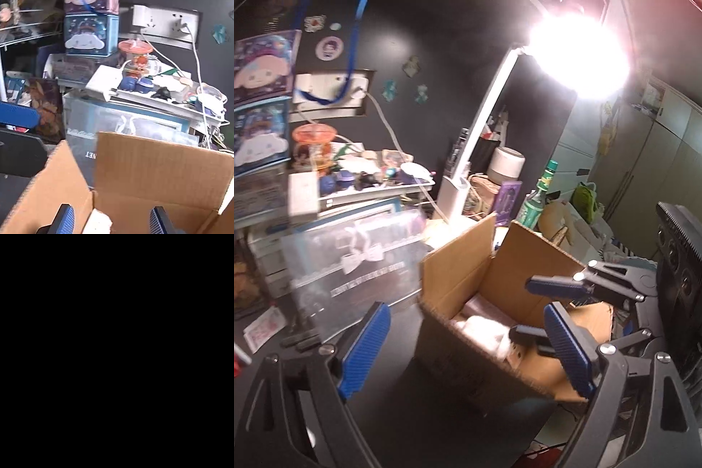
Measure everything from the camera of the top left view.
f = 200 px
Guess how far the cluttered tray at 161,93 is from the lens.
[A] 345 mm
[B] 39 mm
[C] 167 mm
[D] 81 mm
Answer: [A] 345 mm
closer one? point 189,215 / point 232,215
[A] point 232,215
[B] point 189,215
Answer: [A] point 232,215
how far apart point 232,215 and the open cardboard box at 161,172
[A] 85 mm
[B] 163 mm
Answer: [A] 85 mm
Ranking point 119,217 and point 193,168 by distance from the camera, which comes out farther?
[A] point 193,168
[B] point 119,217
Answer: [B] point 119,217
